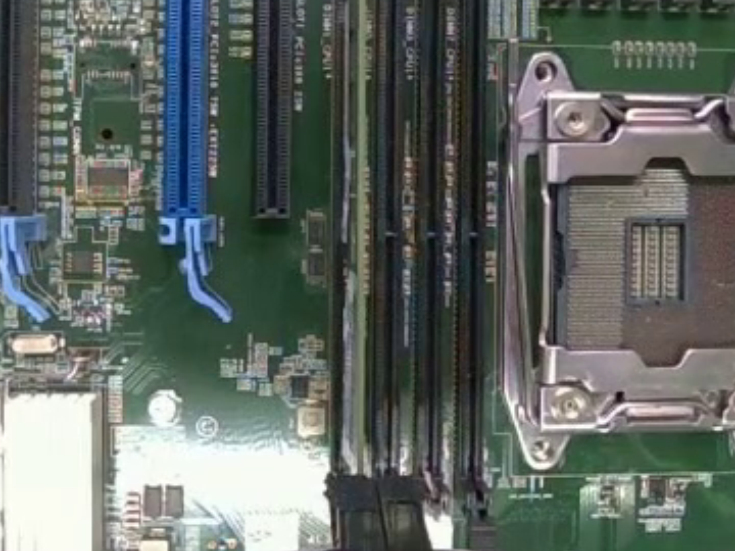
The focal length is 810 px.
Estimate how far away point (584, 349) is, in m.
0.198
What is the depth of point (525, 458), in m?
0.201
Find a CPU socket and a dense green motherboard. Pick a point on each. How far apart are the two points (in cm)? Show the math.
CPU socket: at (658, 296), depth ≈ 20.1 cm
Dense green motherboard: at (227, 417), depth ≈ 19.7 cm
Gap across the image ≈ 11.1 cm
Depth gap = 20.1 - 19.7 = 0.4 cm
Total distance = √(gap across the image² + depth gap²) = √(11.1² + 0.4²) = 11.1 cm
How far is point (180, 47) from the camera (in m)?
0.190
